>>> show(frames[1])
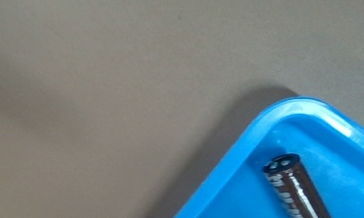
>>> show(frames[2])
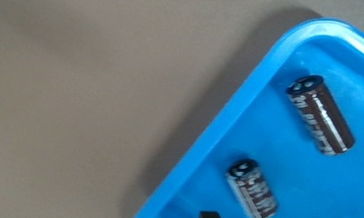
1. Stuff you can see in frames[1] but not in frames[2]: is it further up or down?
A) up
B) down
A
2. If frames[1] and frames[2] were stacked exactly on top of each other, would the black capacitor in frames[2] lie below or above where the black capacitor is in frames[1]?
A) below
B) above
B
